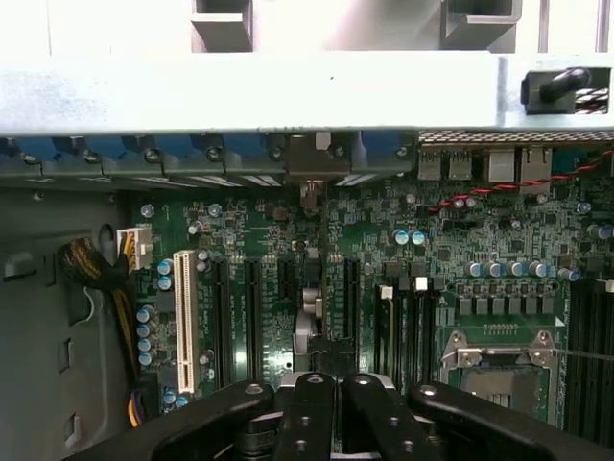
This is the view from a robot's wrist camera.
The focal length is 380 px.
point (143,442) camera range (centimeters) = 7.8
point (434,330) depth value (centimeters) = 23.4
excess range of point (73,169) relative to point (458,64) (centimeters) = 4.2
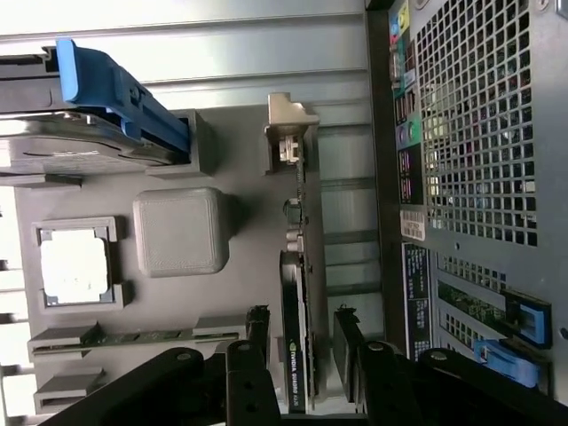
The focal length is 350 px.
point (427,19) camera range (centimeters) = 18.4
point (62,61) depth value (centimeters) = 9.0
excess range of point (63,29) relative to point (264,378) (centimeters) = 16.2
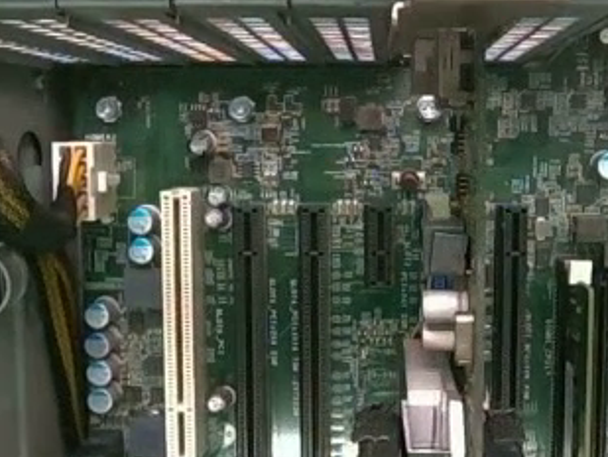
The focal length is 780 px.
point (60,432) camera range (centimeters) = 25.8
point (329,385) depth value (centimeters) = 24.9
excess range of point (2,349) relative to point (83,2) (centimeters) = 8.6
